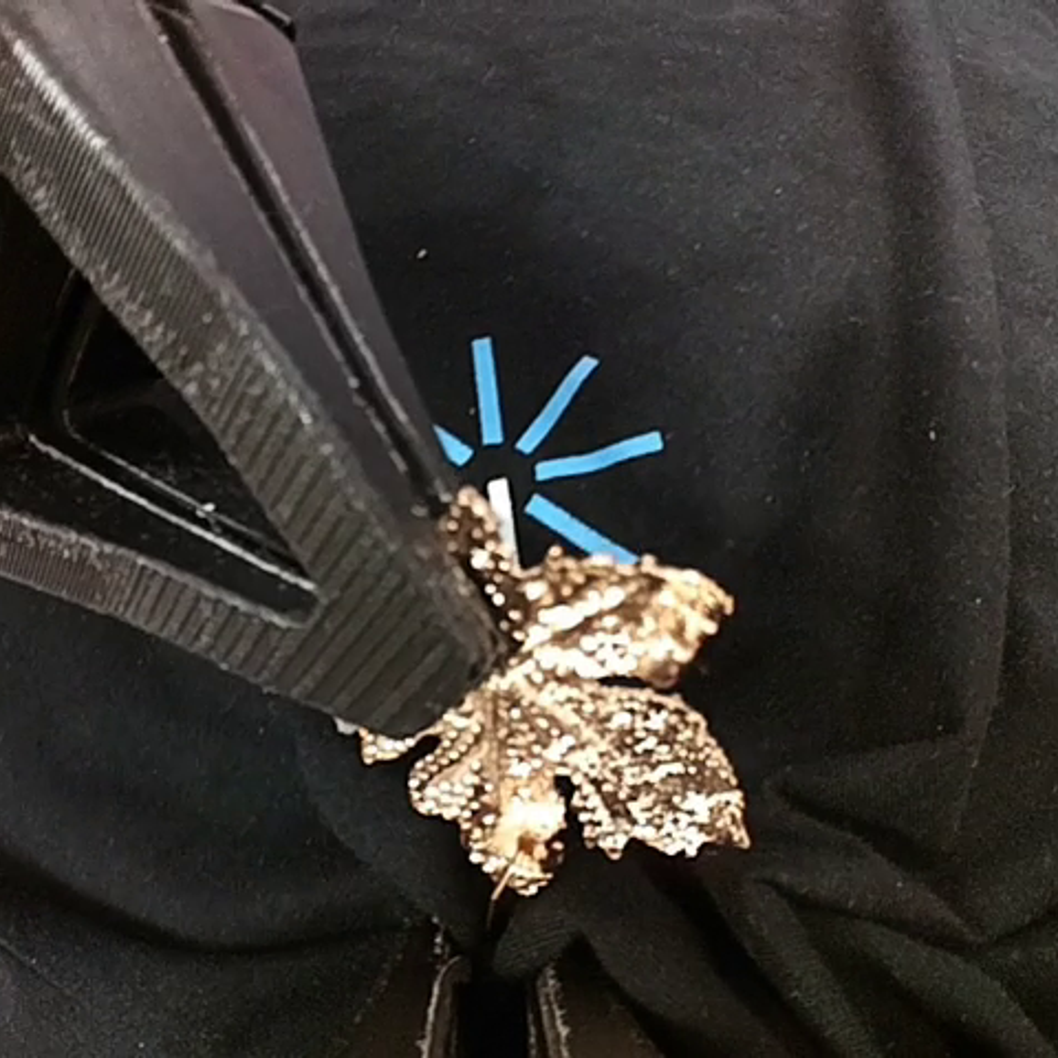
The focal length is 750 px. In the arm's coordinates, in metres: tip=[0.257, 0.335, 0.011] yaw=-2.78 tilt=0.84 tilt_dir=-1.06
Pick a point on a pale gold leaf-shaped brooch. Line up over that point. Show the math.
Pale gold leaf-shaped brooch: at (591, 706)
Where the gripper would land: (491, 909)
Gap right in the image ≈ 0.015 m
Gap up in the image ≈ 0.023 m
Image right, in the arm's axes = (cos(yaw), sin(yaw)) = (cos(-2.78), sin(-2.78)) = (-0.935, -0.354)
Image up, in the arm's axes = (-sin(yaw), cos(yaw)) = (0.354, -0.935)
Move = gap right × image right + gap up × image up = 0.015 × (-0.935, -0.354) + 0.023 × (0.354, -0.935) = (-0.006, -0.027) m
Target = tip + move = (0.257, 0.335) + (-0.006, -0.027) = (0.251, 0.308) m
Distance to move = √((-0.006)² + (-0.027)²) = 0.028 m
Lined up already (within 0.02 m)? 0.028 ≥ 0.02, so no
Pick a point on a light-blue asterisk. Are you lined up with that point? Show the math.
Light-blue asterisk: at (525, 439)
Where the gripper would land: (491, 909)
Gap right in the image ≈ 0.007 m
Gap up in the image ≈ 0.071 m
Image right, in the arm's axes = (cos(yaw), sin(yaw)) = (cos(-2.78), sin(-2.78)) = (-0.935, -0.354)
Image up, in the arm's axes = (-sin(yaw), cos(yaw)) = (0.354, -0.935)
Move = gap right × image right + gap up × image up = 0.007 × (-0.935, -0.354) + 0.071 × (0.354, -0.935) = (0.019, -0.069) m
Target = tip + move = (0.257, 0.335) + (0.019, -0.069) = (0.276, 0.266) m
Distance to move = √(0.019² + (-0.069)²) = 0.072 m
Lined up (within 0.02 m)? 0.072 ≥ 0.02, so no
